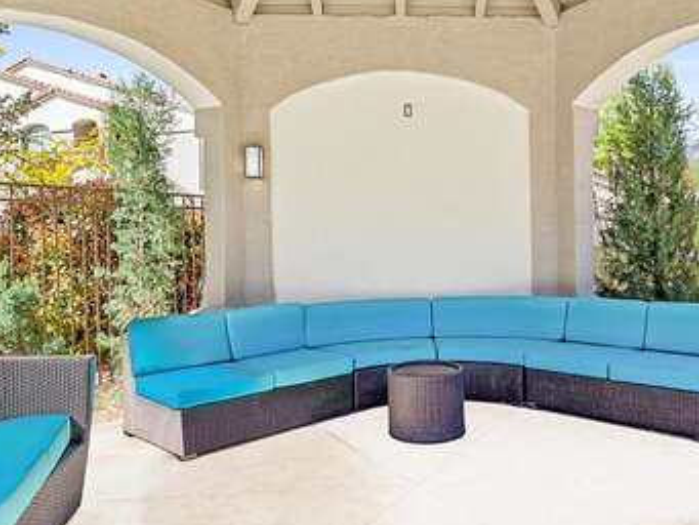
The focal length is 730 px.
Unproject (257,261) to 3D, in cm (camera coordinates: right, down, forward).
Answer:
(-87, -1, 712)

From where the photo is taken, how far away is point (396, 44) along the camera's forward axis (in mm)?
7022

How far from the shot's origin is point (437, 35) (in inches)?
276

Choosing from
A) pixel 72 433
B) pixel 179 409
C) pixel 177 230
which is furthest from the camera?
pixel 177 230

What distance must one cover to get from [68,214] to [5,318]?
116 centimetres

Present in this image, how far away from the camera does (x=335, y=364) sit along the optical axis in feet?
18.6

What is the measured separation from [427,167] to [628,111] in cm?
233

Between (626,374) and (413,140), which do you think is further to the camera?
(413,140)

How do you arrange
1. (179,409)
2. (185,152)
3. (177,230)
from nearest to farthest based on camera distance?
(179,409) < (177,230) < (185,152)

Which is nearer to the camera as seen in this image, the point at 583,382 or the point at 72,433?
the point at 72,433

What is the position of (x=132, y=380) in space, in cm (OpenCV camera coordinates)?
(-149, 81, 523)

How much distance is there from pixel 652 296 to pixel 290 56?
175 inches

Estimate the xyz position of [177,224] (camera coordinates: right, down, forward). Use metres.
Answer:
(-1.76, -0.40, 7.73)

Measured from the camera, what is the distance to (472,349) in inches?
238

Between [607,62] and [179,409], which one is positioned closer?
[179,409]

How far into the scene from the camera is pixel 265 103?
23.2 ft

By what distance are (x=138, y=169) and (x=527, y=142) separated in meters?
3.95

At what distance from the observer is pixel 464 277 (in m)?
7.29

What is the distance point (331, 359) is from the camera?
18.6ft

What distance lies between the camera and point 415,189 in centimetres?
729

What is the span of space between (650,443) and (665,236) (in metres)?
3.27

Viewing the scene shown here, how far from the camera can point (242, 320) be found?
19.2ft

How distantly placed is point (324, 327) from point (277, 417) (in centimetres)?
119
